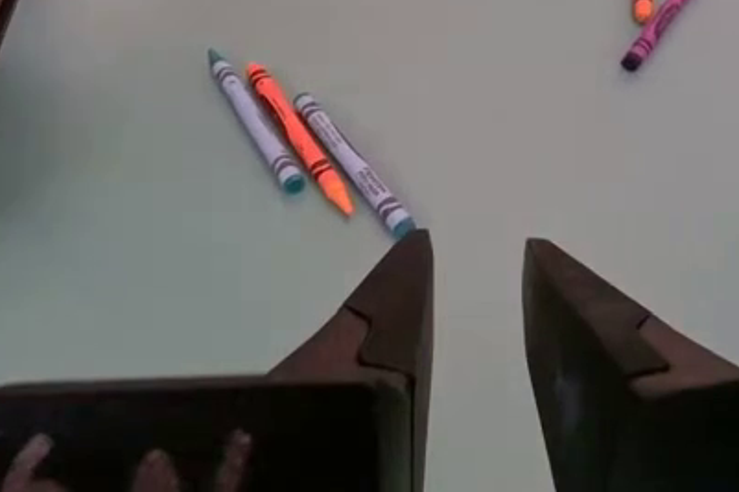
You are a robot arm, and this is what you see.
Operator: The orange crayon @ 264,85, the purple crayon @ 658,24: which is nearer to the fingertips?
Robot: The orange crayon.
